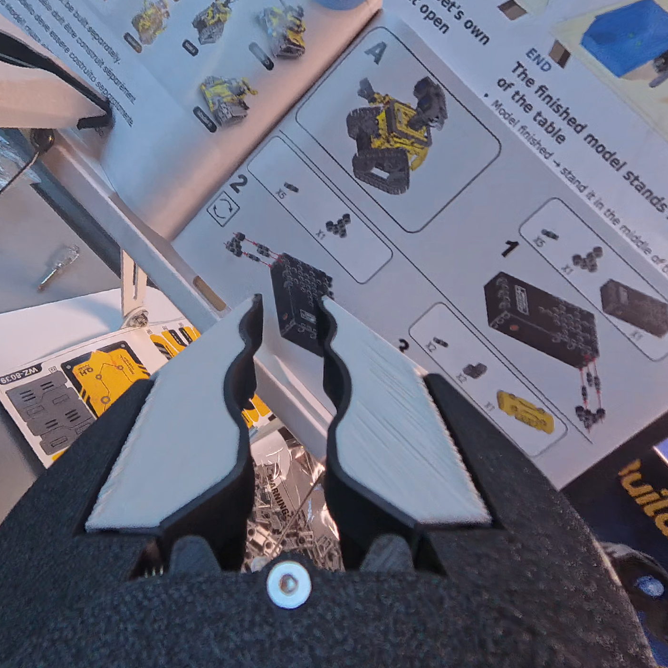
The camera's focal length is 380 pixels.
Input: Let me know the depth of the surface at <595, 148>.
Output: ~6.1 in
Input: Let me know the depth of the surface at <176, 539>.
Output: ~2.4 in
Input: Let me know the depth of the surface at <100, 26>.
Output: ~6.4 in
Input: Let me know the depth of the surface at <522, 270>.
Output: ~6.2 in
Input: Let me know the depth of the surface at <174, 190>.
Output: ~6.0 in
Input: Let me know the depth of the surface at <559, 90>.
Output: ~6.1 in
